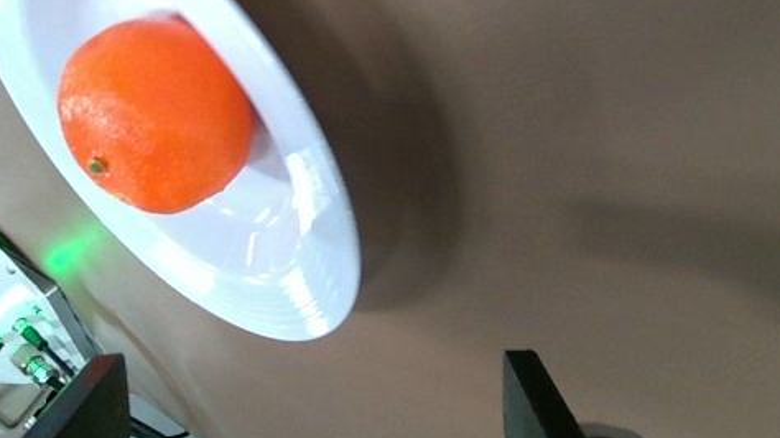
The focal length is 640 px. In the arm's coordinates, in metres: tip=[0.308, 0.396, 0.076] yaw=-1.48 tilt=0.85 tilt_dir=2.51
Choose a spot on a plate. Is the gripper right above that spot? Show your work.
Plate: at (306, 275)
Where the gripper would land: (467, 183)
Gap right in the image ≈ -0.050 m
Gap up in the image ≈ -0.059 m
Image right, in the arm's axes = (cos(yaw), sin(yaw)) = (cos(-1.48), sin(-1.48)) = (0.091, -0.996)
Image up, in the arm's axes = (-sin(yaw), cos(yaw)) = (0.996, 0.091)
Move = gap right × image right + gap up × image up = -0.050 × (0.091, -0.996) + (-0.059) × (0.996, 0.091) = (-0.063, 0.044) m
Goal = tip + move = (0.308, 0.396) + (-0.063, 0.044) = (0.245, 0.440) m
Length of the move = √((-0.063)² + 0.044²) = 0.077 m
Lined up (within 0.02 m)? 0.077 ≥ 0.02, so no
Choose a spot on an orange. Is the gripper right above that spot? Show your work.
Orange: at (155, 116)
Where the gripper would land: (467, 183)
Gap right in the image ≈ -0.094 m
Gap up in the image ≈ 0.016 m
Image right, in the arm's axes = (cos(yaw), sin(yaw)) = (cos(-1.48), sin(-1.48)) = (0.091, -0.996)
Image up, in the arm's axes = (-sin(yaw), cos(yaw)) = (0.996, 0.091)
Move = gap right × image right + gap up × image up = -0.094 × (0.091, -0.996) + 0.016 × (0.996, 0.091) = (0.007, 0.095) m
Goal = tip + move = (0.308, 0.396) + (0.007, 0.095) = (0.315, 0.491) m
Length of the move = √(0.007² + 0.095²) = 0.095 m
Lined up (within 0.02 m)? 0.095 ≥ 0.02, so no
